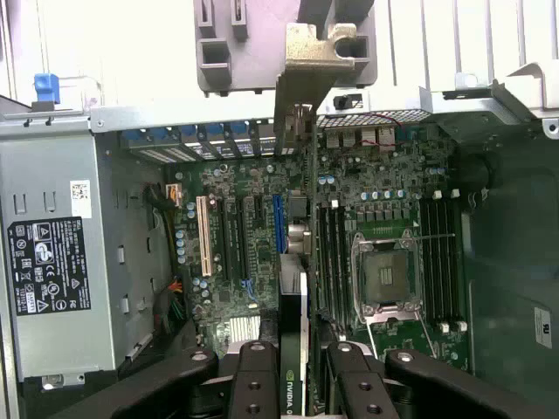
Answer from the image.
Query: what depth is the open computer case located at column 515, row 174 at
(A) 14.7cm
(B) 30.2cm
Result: B
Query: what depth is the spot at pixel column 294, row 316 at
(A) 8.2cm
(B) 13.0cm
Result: B
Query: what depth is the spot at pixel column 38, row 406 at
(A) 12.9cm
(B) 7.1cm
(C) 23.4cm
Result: C
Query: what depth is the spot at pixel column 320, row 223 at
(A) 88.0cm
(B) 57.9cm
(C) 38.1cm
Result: C
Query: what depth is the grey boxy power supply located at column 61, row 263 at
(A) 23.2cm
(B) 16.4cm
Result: A
